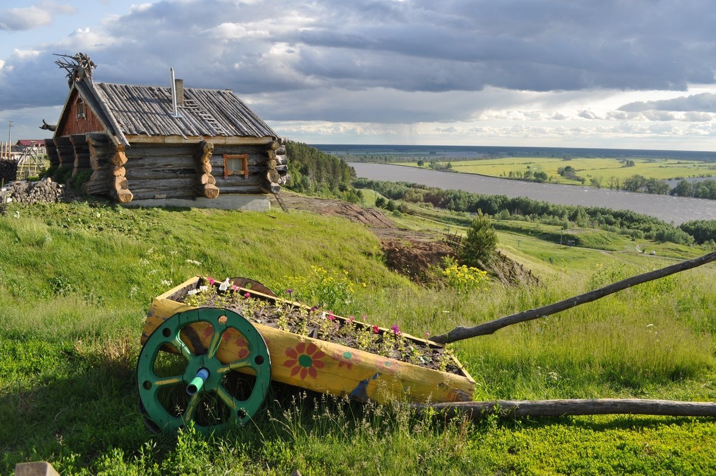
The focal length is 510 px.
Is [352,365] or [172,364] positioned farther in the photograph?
[172,364]

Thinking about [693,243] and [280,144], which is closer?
[280,144]

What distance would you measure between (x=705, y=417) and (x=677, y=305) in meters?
3.24

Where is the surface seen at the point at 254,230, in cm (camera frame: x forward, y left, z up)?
(1730, 353, 26)

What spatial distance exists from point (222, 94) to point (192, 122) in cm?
365

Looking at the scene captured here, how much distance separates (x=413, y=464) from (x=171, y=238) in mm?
12035

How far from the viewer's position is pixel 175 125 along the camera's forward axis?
18.1m

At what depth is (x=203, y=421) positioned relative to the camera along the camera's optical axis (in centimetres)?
443

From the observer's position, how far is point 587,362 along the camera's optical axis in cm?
558

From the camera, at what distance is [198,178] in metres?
18.5

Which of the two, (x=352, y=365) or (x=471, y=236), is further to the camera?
(x=471, y=236)

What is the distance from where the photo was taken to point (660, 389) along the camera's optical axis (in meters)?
5.14

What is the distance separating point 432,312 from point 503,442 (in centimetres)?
336

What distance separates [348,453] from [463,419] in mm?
995

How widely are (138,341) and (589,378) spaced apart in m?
4.89

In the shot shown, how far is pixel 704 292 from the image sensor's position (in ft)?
25.6

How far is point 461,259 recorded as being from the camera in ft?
77.6

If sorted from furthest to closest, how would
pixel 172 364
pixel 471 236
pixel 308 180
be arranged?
pixel 308 180
pixel 471 236
pixel 172 364

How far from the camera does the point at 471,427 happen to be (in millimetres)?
4227

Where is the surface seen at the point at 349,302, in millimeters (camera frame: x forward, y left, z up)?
(7395, 117, -938)

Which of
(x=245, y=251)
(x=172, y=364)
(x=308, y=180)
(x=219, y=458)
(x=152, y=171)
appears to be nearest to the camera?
(x=219, y=458)

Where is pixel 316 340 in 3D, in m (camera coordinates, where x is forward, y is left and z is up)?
(4.41, 0.36, -0.89)

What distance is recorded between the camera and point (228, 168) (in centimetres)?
1950
